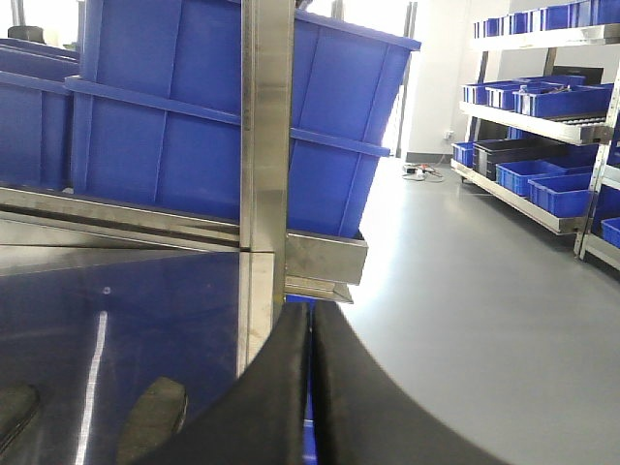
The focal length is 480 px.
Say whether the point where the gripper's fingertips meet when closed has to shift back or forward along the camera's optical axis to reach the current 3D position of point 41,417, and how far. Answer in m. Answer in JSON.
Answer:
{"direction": "forward", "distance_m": 0.229}

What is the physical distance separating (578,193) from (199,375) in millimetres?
2967

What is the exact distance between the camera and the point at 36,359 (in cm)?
40.8

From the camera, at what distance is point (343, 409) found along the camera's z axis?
0.073m

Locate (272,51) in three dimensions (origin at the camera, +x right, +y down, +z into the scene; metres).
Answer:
(-0.049, -0.202, 0.588)

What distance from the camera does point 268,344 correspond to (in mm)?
95

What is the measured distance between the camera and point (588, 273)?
2.606 meters

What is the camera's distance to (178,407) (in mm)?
348

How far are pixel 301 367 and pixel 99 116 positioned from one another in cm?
69.2

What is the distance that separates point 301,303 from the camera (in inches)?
4.48

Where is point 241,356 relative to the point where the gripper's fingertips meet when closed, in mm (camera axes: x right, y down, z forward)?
(-65, 96, 316)

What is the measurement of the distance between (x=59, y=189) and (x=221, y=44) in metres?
0.347

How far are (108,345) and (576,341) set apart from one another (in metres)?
1.998

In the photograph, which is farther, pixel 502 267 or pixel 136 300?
pixel 502 267

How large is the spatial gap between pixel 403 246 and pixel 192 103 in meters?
2.281

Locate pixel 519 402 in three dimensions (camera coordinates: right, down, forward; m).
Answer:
(0.667, 0.599, 1.579)

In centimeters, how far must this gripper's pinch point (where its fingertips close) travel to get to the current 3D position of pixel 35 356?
38.6

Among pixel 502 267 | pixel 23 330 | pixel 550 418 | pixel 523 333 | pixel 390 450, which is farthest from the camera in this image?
pixel 502 267

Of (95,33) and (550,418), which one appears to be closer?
(95,33)

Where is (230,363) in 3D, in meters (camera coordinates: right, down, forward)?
(-0.073, 0.129, 0.426)

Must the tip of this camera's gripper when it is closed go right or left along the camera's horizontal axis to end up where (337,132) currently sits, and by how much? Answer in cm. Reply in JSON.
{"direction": "right", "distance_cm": 3.6}

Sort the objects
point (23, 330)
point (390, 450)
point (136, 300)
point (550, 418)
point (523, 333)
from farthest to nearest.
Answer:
point (523, 333) > point (550, 418) > point (136, 300) > point (23, 330) > point (390, 450)

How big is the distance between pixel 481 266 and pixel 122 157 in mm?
2274

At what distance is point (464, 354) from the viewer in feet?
6.003

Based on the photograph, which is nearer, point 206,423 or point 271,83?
point 206,423

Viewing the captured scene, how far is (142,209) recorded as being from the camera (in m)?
0.686

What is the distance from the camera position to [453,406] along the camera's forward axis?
60.86 inches
